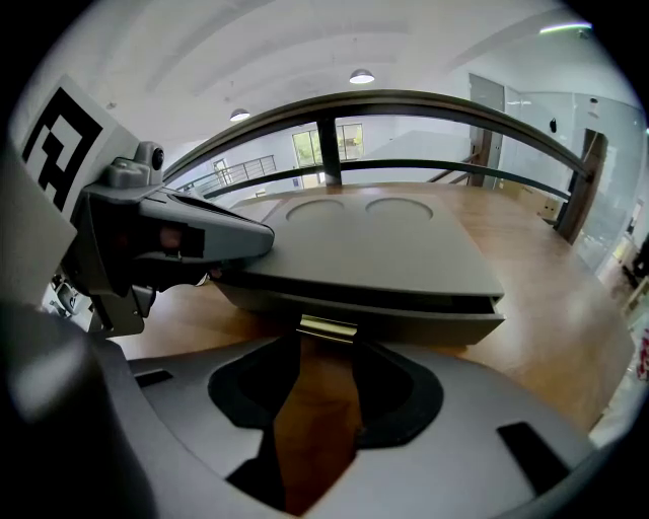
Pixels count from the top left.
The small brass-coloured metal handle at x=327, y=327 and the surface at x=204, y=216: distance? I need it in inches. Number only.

4.2

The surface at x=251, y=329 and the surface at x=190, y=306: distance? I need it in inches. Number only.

4.6

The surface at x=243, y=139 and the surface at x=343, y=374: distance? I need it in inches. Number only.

28.6

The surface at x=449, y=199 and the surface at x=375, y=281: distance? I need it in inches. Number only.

15.0

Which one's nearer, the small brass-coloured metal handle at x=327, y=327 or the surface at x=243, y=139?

small brass-coloured metal handle at x=327, y=327

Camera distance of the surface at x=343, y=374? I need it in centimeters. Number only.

9.8

